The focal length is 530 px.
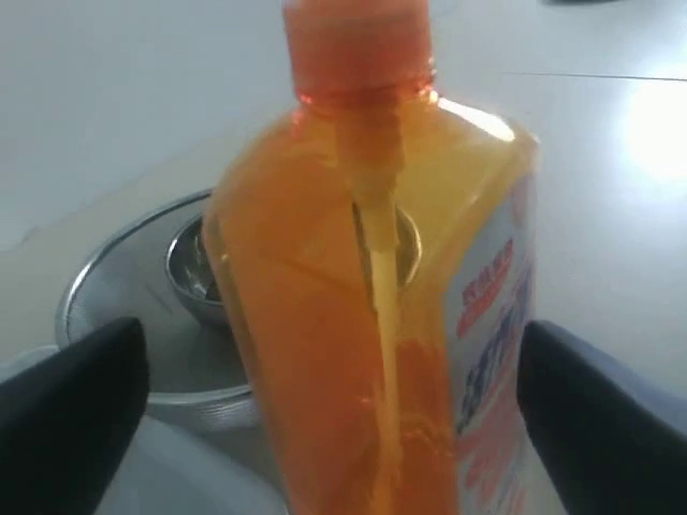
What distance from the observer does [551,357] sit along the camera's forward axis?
104 millimetres

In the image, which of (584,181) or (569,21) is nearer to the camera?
(584,181)

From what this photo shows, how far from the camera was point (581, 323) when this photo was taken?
34.6 centimetres

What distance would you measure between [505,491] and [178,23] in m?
0.608

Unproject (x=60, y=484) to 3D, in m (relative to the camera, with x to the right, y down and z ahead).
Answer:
(-0.045, 0.041, 0.086)

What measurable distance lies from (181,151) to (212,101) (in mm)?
79

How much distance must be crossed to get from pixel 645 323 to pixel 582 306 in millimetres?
38

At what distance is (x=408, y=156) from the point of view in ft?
0.432

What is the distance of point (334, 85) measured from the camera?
0.122m

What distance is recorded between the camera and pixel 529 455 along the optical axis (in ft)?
0.907

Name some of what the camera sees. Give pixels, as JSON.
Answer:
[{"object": "bowl", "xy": [139, 312]}, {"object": "bottle", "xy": [365, 300]}]

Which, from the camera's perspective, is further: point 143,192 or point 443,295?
point 143,192

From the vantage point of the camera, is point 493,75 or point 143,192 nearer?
point 143,192

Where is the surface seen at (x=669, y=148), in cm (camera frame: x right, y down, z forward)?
(31.5, -8.1, 51.2)

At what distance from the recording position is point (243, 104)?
0.748 metres

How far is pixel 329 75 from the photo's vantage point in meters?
0.121

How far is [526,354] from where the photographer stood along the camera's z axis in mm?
115

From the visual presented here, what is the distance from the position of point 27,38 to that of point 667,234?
58.5cm
